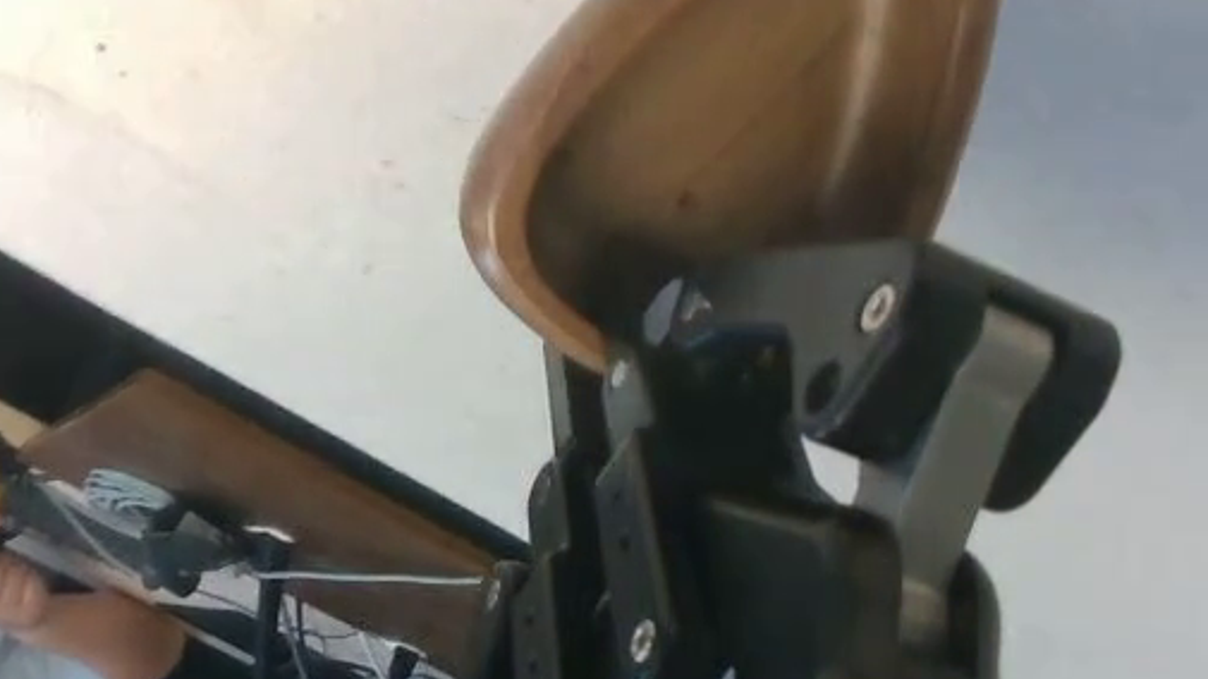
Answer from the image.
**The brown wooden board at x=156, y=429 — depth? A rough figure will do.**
Roughly 945 mm.

